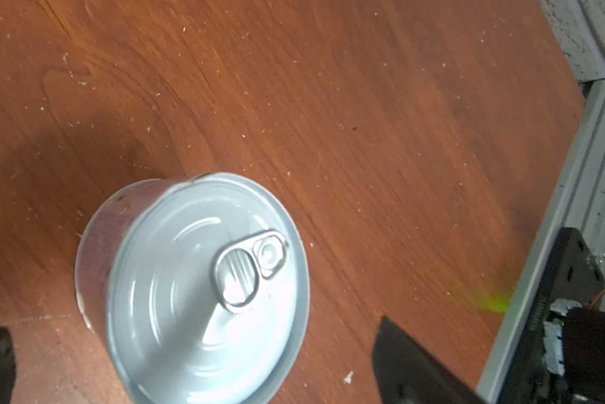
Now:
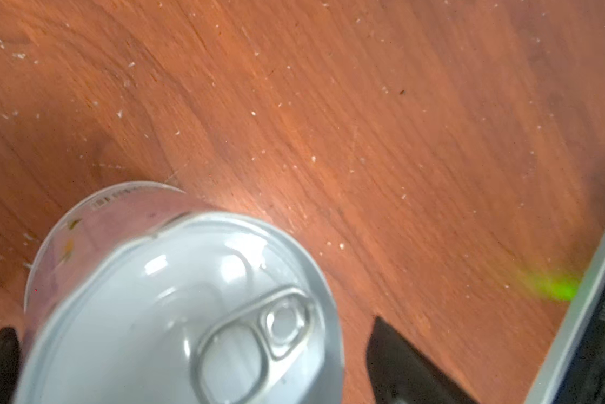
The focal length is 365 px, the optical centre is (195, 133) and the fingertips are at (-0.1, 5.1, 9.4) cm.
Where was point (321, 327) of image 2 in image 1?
[294, 263]
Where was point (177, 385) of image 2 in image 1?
[201, 288]
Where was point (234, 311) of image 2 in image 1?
[238, 241]
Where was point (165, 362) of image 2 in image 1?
[194, 271]
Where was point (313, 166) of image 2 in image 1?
[288, 179]
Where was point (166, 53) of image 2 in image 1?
[182, 88]
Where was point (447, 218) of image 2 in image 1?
[395, 231]
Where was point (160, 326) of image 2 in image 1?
[191, 245]
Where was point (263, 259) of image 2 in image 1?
[256, 210]
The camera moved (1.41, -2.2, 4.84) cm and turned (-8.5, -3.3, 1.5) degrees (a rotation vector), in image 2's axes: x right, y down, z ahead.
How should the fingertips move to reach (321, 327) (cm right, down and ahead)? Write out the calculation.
Same point in image 1: (294, 263)
Lens distortion: small
With the camera's turn undone = (294, 263) rotated by (8.5, 3.3, -1.5) degrees = (315, 204)
Disparity in y = 204 − 327 = -123 px
Pixels from centre = 204 − 133 = 71 px
Depth = (focal length × move down − pixels from centre × move ahead) ÷ disparity = (365 × (-2.2) − 71 × 4.84) ÷ (-123) = (-803 − 343.64) ÷ (-123) = -1146.64 ÷ (-123) = 9.3 cm
Right of the camera ≈ 3.2 cm
Down from the camera ≈ 4.6 cm
Offset = (right, down, depth) − fingertips = (3.2, 4.6, 9.3) − (-0.1, 5.1, 9.4) = (3.3, -0.5, -0.1) cm
Between the fingers? maybe
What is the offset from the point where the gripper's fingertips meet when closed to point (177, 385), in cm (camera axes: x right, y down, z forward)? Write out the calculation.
Same point in image 1: (201, 288)
Lens distortion: small
With the camera's turn undone = (201, 288) rotated by (8.5, 3.3, -1.5) degrees = (224, 227)
Disparity in y = 227 − 385 = -158 px
Pixels from centre = 227 − 133 = 94 px
Depth = (focal length × move down − pixels from centre × move ahead) ÷ disparity = (365 × (-2.2) − 94 × 4.84) ÷ (-158) = (-803 − 454.96) ÷ (-158) = -1257.96 ÷ (-158) = 8.0 cm
Right of the camera ≈ -0.4 cm
Down from the camera ≈ 5.1 cm
Offset = (right, down, depth) − fingertips = (-0.4, 5.1, 8.0) − (-0.1, 5.1, 9.4) = (-0.3, 0.0, -1.4) cm
Between the fingers? yes
